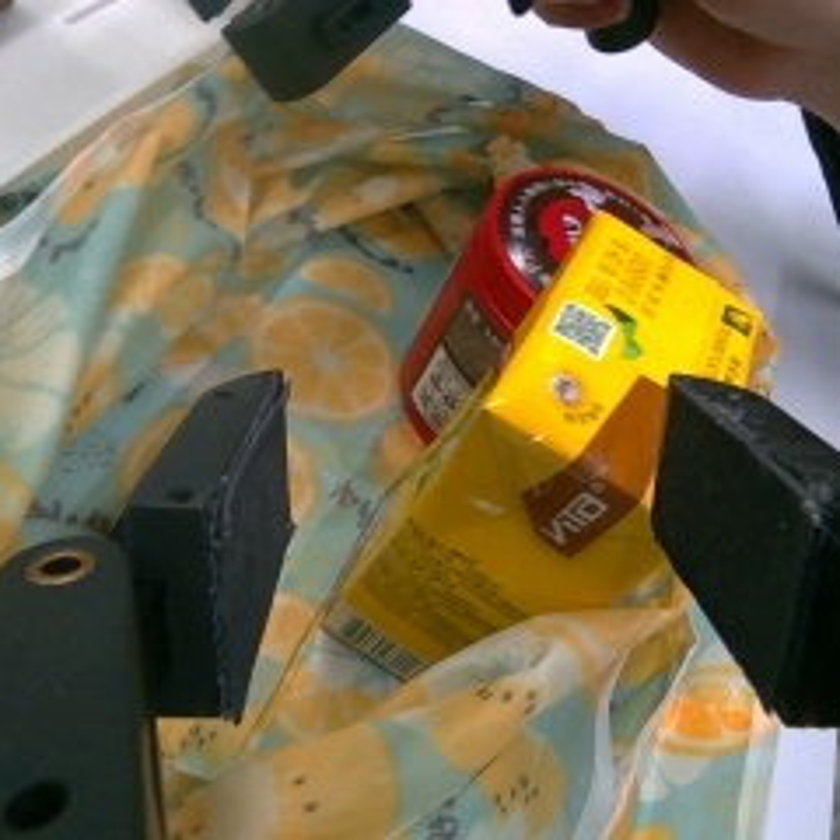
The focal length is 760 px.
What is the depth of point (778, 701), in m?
0.077
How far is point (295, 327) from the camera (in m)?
0.251
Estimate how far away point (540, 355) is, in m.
0.127
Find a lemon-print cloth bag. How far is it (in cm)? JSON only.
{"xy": [236, 239], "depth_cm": 20.6}
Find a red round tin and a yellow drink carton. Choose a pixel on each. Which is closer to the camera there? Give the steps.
Red round tin: pixel (544, 201), depth ≈ 20.5 cm
Yellow drink carton: pixel (509, 537), depth ≈ 13.6 cm
Comparison: 13.6 < 20.5
Answer: yellow drink carton
